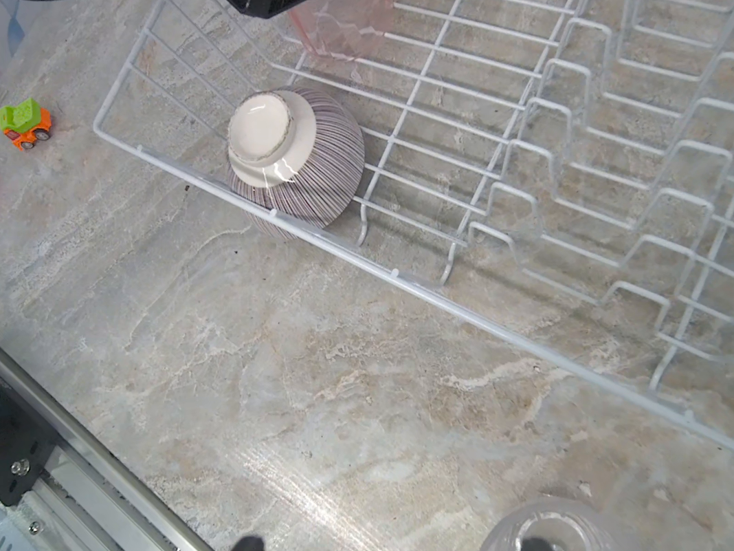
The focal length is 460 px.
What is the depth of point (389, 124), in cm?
38.3
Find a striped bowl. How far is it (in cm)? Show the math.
Pixel: (297, 166)
Edge pixels: (228, 128), (362, 173)
Span in pixels = √((362 − 228)² + (173 − 128)²) = 141 px
Real span ≈ 9.6 cm
Distance = focal length × real span ÷ span in pixels = 460 × 9.6 ÷ 141 = 31.3 cm
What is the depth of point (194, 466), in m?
0.370
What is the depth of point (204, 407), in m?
0.378
